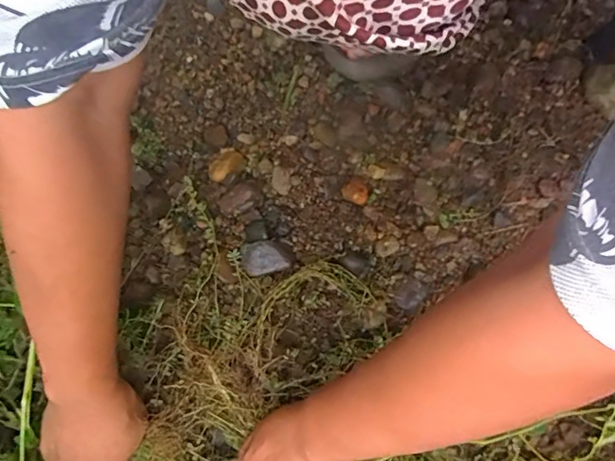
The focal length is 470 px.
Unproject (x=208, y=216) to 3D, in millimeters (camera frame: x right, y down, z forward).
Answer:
(-107, -14, 500)

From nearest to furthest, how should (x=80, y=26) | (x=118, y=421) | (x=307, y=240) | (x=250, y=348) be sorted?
(x=80, y=26)
(x=118, y=421)
(x=250, y=348)
(x=307, y=240)

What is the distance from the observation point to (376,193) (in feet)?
1.729

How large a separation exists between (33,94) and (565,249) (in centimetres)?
24.8

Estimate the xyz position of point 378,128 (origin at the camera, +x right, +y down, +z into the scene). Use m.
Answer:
(0.081, -0.117, 0.547)

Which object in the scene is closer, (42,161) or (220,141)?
(42,161)

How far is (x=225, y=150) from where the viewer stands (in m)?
0.533

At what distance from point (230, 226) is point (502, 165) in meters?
0.310

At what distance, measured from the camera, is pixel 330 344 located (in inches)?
18.51

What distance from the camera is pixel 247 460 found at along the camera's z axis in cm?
37.7

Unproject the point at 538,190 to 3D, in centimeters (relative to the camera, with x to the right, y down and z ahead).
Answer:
(25.0, -4.3, 52.3)

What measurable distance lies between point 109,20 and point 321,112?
0.346 m

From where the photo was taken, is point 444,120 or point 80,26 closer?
point 80,26

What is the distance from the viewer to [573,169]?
526mm

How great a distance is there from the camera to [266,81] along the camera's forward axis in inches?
21.78

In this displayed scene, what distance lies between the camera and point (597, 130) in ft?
1.781

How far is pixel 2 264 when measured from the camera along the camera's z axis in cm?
46.9

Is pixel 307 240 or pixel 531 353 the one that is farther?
pixel 307 240

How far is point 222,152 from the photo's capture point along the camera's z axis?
20.94 inches

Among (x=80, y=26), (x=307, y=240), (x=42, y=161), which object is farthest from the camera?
(x=307, y=240)

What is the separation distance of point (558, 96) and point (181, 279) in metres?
0.471

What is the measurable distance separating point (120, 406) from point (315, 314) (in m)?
0.206

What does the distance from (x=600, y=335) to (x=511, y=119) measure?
43.6cm
